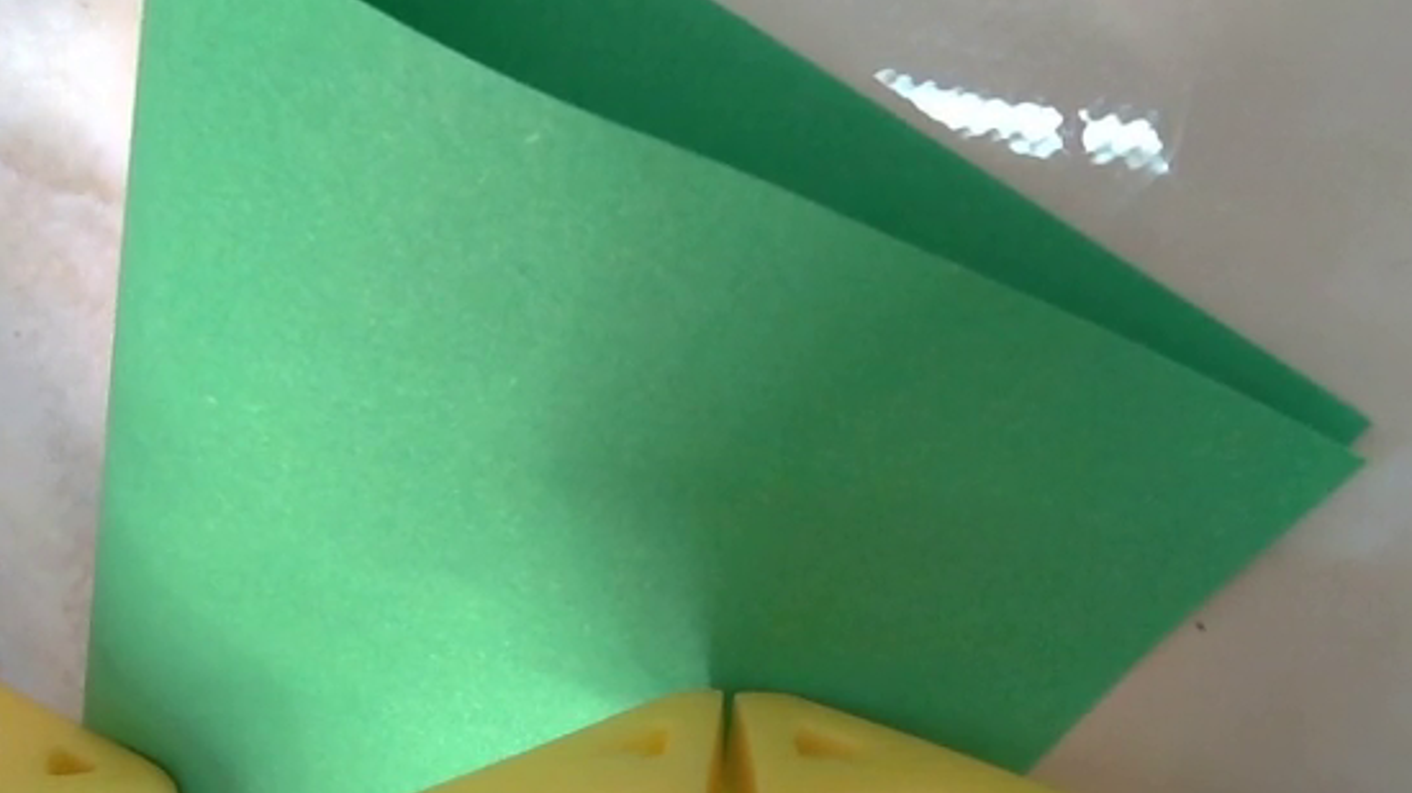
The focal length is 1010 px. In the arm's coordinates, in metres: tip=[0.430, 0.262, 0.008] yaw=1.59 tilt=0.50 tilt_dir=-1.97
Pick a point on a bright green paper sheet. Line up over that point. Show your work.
Bright green paper sheet: at (581, 368)
Spot straight below the gripper: (740, 735)
Gap right in the picture ≈ -0.011 m
Gap up in the picture ≈ 0.035 m
Picture right, in the arm's axes = (cos(yaw), sin(yaw)) = (cos(1.59), sin(1.59)) = (-0.019, 1.000)
Picture up, in the arm's axes = (-sin(yaw), cos(yaw)) = (-1.000, -0.019)
Move = gap right × picture right + gap up × picture up = -0.011 × (-0.019, 1.000) + 0.035 × (-1.000, -0.019) = (-0.035, -0.012) m
Goal = tip + move = (0.430, 0.262) + (-0.035, -0.012) = (0.395, 0.250) m
Distance to move = √((-0.035)² + (-0.012)²) = 0.037 m
Lined up before moving (within 0.02 m)? 0.037 ≥ 0.02, so no
